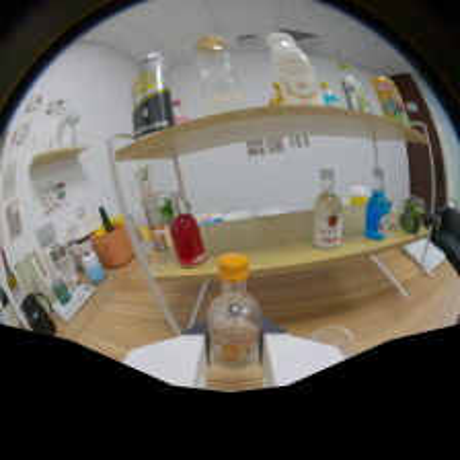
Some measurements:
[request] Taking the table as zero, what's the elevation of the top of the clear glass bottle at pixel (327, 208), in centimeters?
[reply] ~25.2 cm.
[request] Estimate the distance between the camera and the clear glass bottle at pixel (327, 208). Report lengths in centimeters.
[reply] ~18.4 cm.
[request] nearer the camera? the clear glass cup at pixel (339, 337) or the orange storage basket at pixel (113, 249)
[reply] The clear glass cup.
